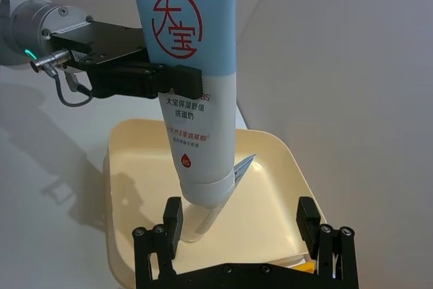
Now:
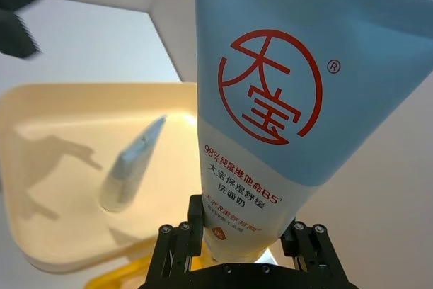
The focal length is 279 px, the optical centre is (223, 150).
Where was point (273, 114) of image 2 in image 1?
moved
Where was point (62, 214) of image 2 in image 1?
hidden
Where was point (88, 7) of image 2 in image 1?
hidden
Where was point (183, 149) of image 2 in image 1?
[249, 192]
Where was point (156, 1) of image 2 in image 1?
hidden
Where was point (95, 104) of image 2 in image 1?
hidden
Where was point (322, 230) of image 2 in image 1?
on the gripper
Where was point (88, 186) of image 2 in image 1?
hidden
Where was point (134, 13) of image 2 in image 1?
hidden
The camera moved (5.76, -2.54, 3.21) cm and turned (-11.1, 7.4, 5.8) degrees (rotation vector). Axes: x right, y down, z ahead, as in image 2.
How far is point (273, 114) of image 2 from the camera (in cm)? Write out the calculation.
Same point in image 1: it moved, so can't triangulate
Depth ≈ 9.0 cm
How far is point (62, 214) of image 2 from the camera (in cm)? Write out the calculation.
Same point in image 1: hidden, so can't triangulate
Depth ≈ 37.4 cm
